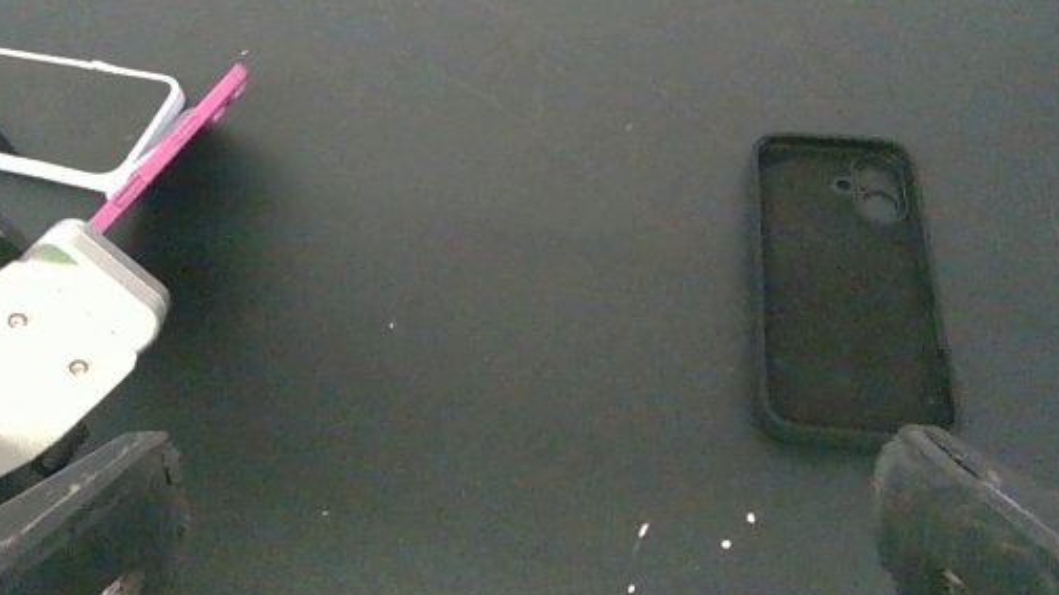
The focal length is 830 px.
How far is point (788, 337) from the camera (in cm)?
34.9
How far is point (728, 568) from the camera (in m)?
0.299
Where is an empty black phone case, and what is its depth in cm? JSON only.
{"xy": [849, 284], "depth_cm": 36.2}
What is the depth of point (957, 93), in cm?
42.1
